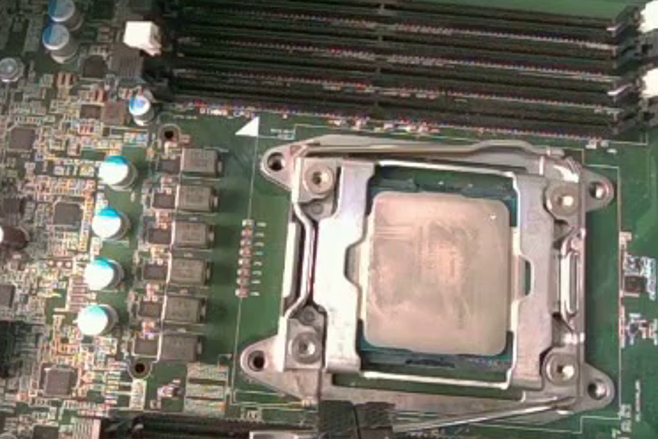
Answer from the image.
> Please check if the small pale silver-grey square cpu's width goes beyond 71 mm. Write 1 for yes and 0 for no.
0
> how far the small pale silver-grey square cpu at pixel column 437, row 252 from the motherboard at pixel column 130, row 278
(in millimetres) Roughly is fine. Number only.
86
> Could you estimate how far the motherboard is from the camera, in millimetres? Roughly is fine. Number only.
196
